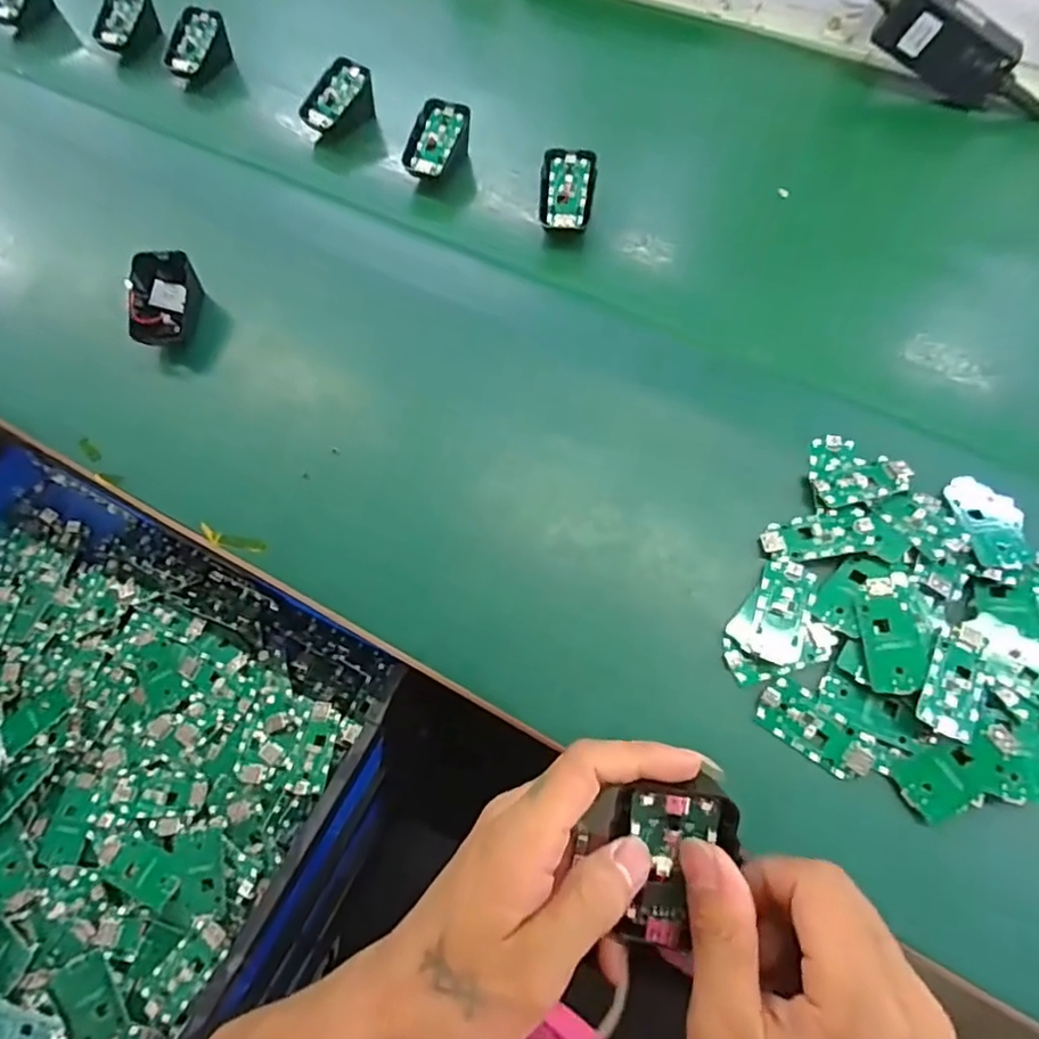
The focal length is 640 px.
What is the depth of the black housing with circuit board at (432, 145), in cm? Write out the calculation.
Endpoints: (454, 102), (424, 180)
Physical span ≈ 7.3 cm
Apparent span = sqrt((454 - 424)^2 + (180 - 102)^2) = 84 px
Depth = focal length * physical span / apparent span = 640 * 7.3 / 84 = 55.6 cm
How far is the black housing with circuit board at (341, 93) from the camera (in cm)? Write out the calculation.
Endpoints: (367, 68), (313, 130)
Physical span ≈ 7.6 cm
Apparent span = sqrt((367 - 313)^2 + (130 - 68)^2) = 82 px
Depth = focal length * physical span / apparent span = 640 * 7.6 / 82 = 59.3 cm
